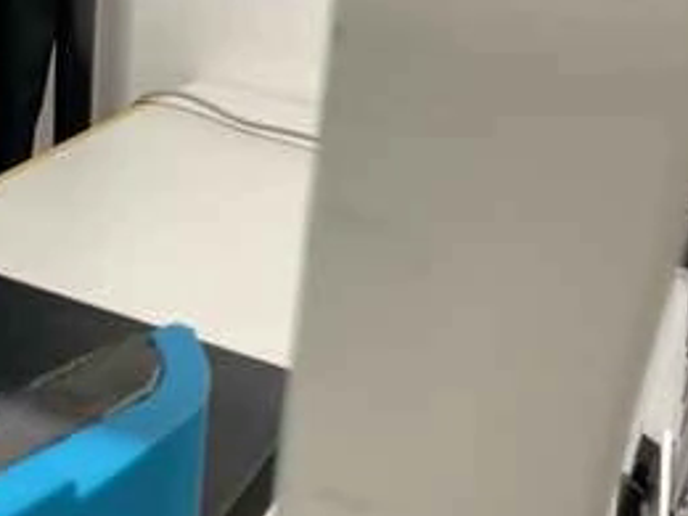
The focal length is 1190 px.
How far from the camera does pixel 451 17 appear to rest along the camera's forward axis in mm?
73

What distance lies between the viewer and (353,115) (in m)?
0.077

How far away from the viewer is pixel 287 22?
2.746 feet

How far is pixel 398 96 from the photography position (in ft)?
0.249

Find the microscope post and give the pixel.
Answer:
(525, 226)

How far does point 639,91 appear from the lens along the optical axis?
0.234 ft

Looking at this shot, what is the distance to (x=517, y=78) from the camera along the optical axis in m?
0.073

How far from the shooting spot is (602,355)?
78mm
